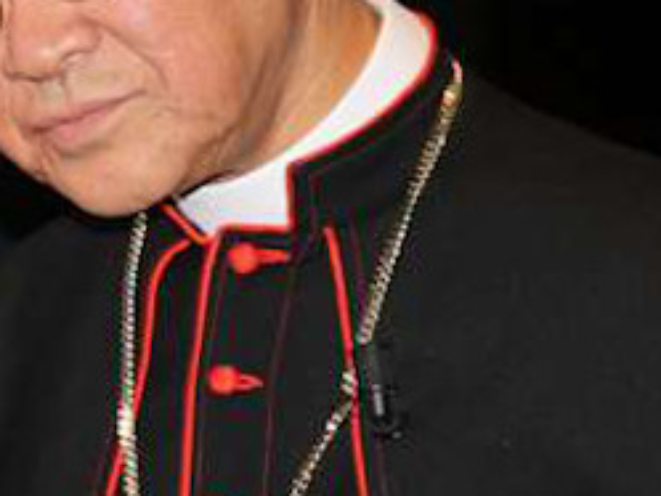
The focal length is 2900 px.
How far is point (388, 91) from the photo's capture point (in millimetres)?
2103

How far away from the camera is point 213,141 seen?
76.6 inches

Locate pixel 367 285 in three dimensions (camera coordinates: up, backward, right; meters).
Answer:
(-0.03, -2.07, 0.03)

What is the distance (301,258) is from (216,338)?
101 mm

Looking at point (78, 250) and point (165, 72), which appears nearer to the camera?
point (165, 72)

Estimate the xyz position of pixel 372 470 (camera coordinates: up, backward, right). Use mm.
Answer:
(-153, -2005, 29)

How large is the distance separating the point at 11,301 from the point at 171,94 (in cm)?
43

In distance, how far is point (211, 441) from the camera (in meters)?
2.14

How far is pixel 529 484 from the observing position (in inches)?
76.2

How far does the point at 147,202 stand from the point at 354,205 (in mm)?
193

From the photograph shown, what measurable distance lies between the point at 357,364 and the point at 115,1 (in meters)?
0.32

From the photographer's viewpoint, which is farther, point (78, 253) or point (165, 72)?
point (78, 253)

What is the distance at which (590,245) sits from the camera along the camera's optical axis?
1968 millimetres

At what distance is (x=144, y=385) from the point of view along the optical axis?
2.20 m

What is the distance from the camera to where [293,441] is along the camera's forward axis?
2098 millimetres

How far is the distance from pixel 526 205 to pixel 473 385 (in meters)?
0.13

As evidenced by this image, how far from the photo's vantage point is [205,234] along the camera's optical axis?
2.20 m

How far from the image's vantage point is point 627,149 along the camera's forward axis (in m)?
2.12

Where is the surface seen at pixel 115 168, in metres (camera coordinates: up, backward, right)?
(0.05, -1.92, -0.14)

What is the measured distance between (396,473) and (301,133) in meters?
0.26
